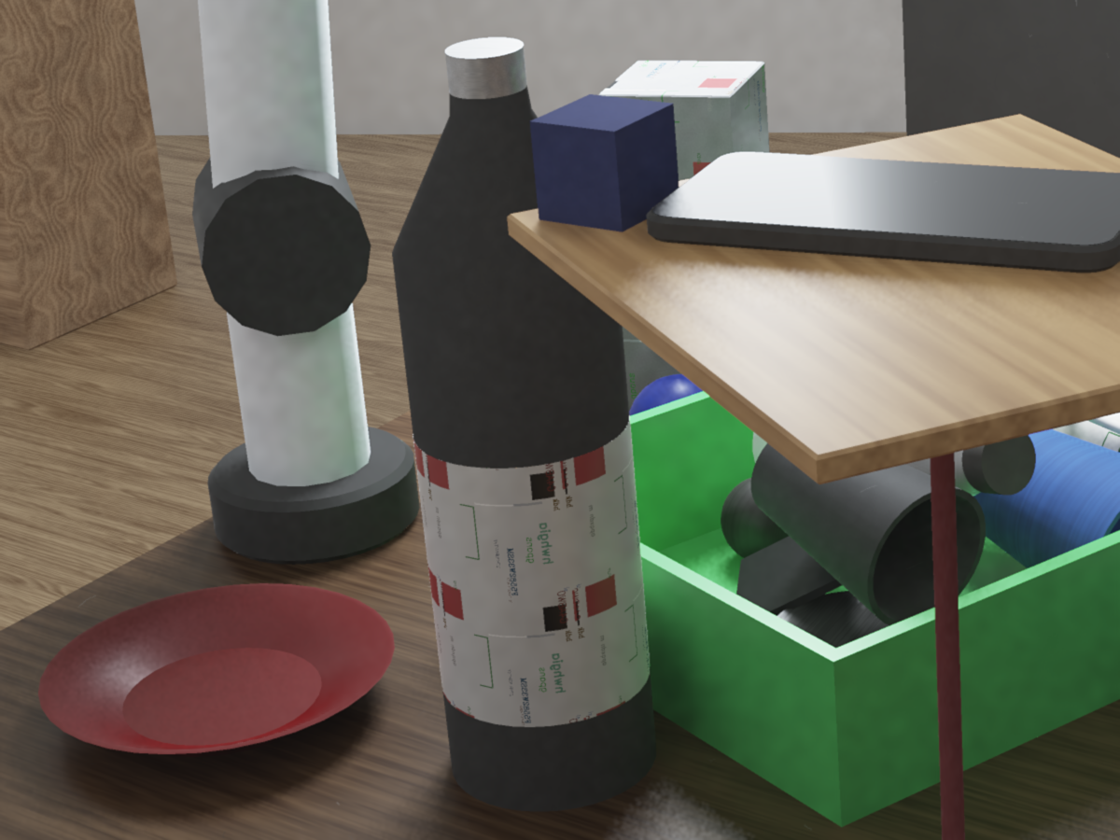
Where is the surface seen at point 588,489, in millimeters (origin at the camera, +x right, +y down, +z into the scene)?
(11, 27, 999)

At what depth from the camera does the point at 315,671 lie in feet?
3.832

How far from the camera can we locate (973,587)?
3.911ft

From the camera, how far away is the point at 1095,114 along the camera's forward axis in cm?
235.8

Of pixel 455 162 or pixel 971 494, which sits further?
pixel 971 494

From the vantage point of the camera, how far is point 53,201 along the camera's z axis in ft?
11.510

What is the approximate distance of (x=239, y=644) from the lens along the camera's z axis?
1.198 metres

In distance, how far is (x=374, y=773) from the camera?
3.563ft

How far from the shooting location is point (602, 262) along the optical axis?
757mm

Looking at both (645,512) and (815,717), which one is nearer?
(815,717)

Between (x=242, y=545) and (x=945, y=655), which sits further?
(x=242, y=545)

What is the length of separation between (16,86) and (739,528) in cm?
240.7

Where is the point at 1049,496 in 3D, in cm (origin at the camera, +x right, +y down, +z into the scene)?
(21.8, 3.4, 112.7)

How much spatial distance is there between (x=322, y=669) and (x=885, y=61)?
3078mm

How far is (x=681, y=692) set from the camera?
1092mm

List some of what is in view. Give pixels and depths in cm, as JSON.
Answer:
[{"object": "phone", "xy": [899, 211], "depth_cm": 75.2}, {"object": "block", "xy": [604, 161], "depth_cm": 77.6}]

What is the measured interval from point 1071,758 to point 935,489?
32.4cm

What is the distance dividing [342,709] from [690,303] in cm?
43.2
